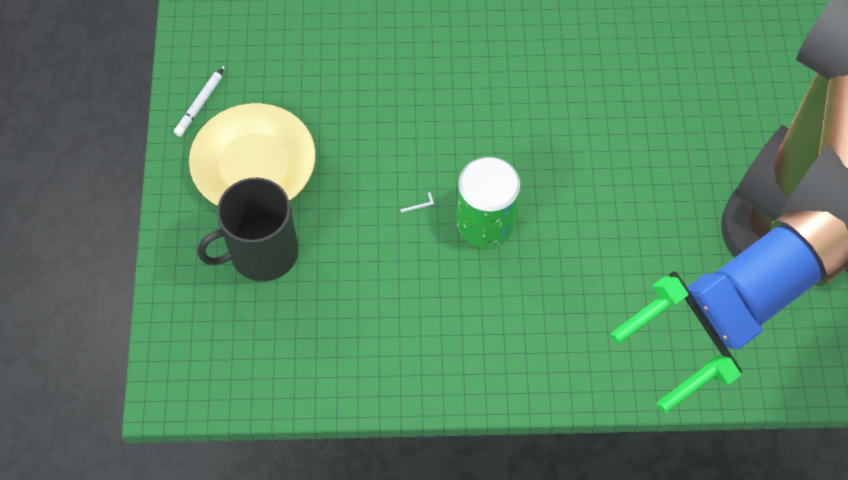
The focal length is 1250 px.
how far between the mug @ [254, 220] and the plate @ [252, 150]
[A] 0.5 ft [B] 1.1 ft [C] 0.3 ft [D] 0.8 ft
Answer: C
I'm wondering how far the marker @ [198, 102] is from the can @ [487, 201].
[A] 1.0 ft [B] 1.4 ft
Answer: B
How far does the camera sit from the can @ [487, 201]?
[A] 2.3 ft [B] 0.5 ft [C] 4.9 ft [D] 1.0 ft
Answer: C
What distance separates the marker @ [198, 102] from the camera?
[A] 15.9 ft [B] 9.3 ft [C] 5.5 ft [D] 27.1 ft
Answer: C
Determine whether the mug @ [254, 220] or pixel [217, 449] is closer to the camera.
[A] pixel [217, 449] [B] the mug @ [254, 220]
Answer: B
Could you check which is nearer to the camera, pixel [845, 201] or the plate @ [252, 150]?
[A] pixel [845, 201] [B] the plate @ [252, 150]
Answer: A
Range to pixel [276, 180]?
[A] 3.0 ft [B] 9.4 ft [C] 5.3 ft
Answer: C
